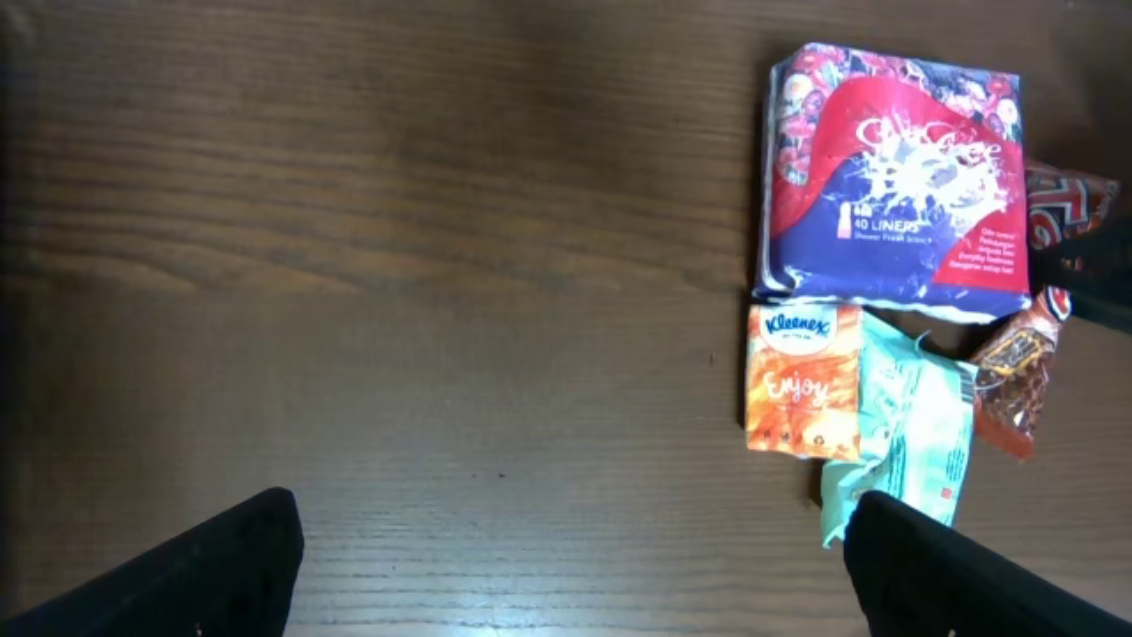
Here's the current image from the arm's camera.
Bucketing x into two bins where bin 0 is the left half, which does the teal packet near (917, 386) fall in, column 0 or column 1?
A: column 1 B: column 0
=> A
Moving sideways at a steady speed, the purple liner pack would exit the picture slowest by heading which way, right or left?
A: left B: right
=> A
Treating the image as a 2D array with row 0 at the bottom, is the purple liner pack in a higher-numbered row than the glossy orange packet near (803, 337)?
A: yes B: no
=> A
